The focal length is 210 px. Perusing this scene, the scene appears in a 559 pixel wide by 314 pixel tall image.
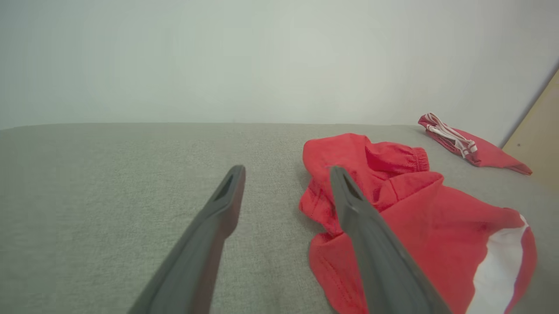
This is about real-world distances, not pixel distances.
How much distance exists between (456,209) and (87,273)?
1.143 feet

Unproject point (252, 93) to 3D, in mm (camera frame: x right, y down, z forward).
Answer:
(-71, -203, 586)

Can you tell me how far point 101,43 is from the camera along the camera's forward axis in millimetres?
439

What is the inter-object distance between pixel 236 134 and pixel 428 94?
76.2 centimetres

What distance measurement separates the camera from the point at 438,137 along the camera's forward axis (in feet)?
1.605

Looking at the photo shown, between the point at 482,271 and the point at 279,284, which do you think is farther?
the point at 482,271

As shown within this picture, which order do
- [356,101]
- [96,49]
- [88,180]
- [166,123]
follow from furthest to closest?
[356,101] → [96,49] → [166,123] → [88,180]

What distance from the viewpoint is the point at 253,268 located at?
0.594 feet

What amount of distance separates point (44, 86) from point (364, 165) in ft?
2.249

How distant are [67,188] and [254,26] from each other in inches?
19.32

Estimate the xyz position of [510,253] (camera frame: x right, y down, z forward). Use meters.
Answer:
(0.284, 0.108, 0.239)

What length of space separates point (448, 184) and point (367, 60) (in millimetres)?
457

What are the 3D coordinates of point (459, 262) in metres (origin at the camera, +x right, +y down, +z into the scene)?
(0.180, 0.096, 0.200)

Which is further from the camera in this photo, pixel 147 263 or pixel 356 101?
pixel 356 101

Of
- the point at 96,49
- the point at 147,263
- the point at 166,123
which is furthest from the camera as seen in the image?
the point at 96,49

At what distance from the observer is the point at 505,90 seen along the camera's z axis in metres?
0.852

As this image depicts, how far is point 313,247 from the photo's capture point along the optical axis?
0.185m

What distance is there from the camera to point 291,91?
0.613m

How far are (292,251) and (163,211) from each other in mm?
135

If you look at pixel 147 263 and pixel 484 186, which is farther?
pixel 484 186

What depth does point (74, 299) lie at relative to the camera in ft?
0.475

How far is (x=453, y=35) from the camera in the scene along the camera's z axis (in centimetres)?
65.6

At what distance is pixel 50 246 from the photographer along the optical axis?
170 mm
